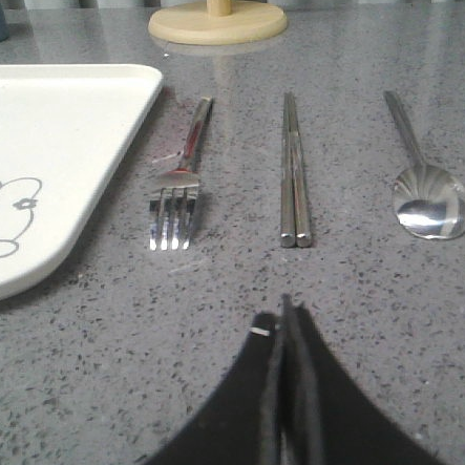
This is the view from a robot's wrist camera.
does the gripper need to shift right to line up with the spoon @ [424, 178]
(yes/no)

yes

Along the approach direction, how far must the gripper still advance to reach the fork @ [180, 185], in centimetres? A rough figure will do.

The fork @ [180, 185]: 15cm.

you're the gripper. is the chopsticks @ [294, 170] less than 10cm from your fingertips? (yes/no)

no

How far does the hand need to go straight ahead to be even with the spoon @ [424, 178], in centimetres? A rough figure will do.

Looks like 17cm.

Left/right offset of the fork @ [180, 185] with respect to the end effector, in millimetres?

Probably 51mm left.

